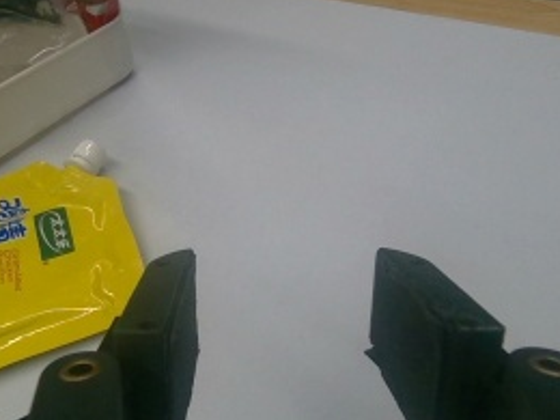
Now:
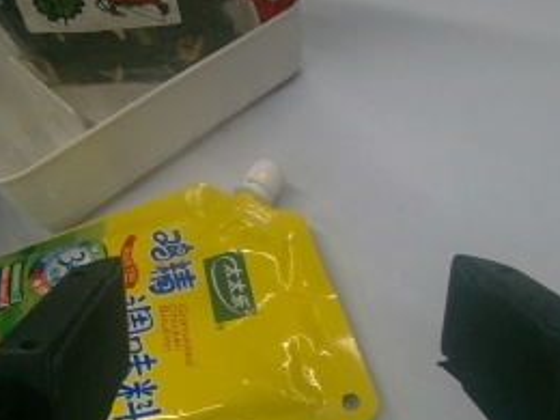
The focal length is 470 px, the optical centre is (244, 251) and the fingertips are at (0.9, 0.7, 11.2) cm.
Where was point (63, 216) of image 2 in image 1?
out of view
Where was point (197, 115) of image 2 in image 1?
[37, 108]
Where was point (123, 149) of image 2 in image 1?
out of view
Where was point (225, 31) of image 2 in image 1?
[55, 38]
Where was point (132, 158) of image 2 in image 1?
out of view
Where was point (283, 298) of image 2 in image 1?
[95, 237]
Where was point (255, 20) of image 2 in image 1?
[82, 31]
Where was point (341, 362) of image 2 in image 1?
[130, 275]
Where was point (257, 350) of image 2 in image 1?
[71, 275]
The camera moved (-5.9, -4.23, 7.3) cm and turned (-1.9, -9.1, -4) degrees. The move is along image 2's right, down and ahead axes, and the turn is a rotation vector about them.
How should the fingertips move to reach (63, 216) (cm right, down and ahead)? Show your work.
In image 1: out of view, so can't triangulate
Depth ~ 27.3 cm
Right of the camera = (x - centre x) * depth / focal length = (63 - 244) * 27.3 / 470 = -10.5 cm
Down from the camera = (y - centre y) * depth / focal length = (216 - 251) * 27.3 / 470 = -2.0 cm
Offset = (right, down, depth) - fingertips = (-10.5, -2.0, 27.3) - (0.9, 0.7, 11.2) = (-11.4, -2.7, 16.1) cm
Between the fingers? no
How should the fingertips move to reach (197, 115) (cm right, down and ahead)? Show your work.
In image 1: (37, 108)
Lens distortion: small
Without the rotation = (37, 108) rotated by (1.9, 9.1, 4) degrees = (130, 88)
Disparity in x = 130 - 197 = -67 px
Pixels from centre = 130 - 244 = -114 px
Depth = (focal length * move right - pixels from centre * move ahead) / disparity = (470 * (-5.9) - (-114) * 7.3) / (-67) = (-2773 - (-832.2)) / (-67) = -1940.8 / (-67) = 29.0 cm
Right of the camera = (x - centre x) * depth / focal length = (197 - 244) * 29.0 / 470 = -2.9 cm
Down from the camera = (y - centre y) * depth / focal length = (115 - 251) * 29.0 / 470 = -8.4 cm
Offset = (right, down, depth) - fingertips = (-2.9, -8.4, 29.0) - (0.9, 0.7, 11.2) = (-3.8, -9.1, 17.8) cm
Between the fingers? no
